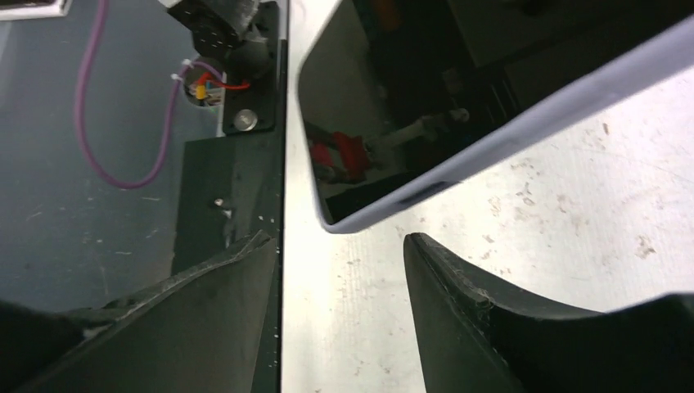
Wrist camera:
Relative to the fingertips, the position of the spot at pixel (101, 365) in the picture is lower.
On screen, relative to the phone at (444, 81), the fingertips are lower.
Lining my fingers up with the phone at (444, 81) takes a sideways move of 2.5cm right.
